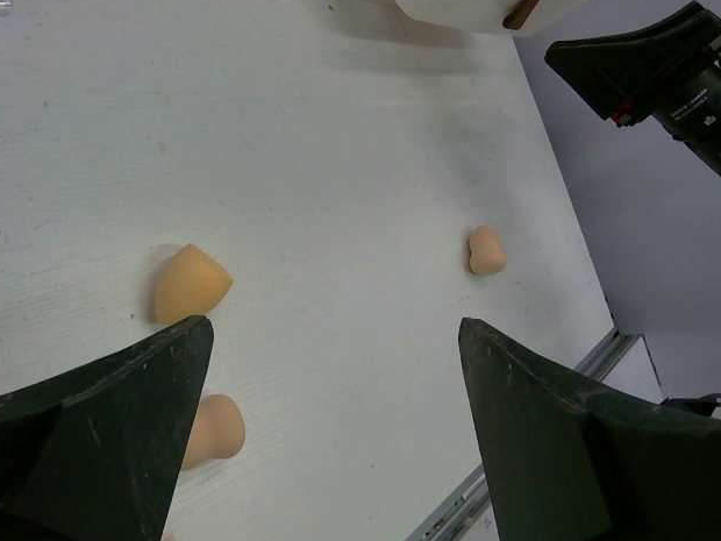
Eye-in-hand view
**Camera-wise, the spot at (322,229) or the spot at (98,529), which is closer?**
The spot at (98,529), by the look of it.

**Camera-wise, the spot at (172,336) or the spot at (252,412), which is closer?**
The spot at (172,336), by the look of it.

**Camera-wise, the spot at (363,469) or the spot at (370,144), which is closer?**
The spot at (363,469), by the look of it.

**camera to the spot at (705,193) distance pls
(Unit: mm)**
Roughly 664 millimeters from the viewpoint.

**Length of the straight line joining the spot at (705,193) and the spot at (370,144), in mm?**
About 531 millimeters apart.

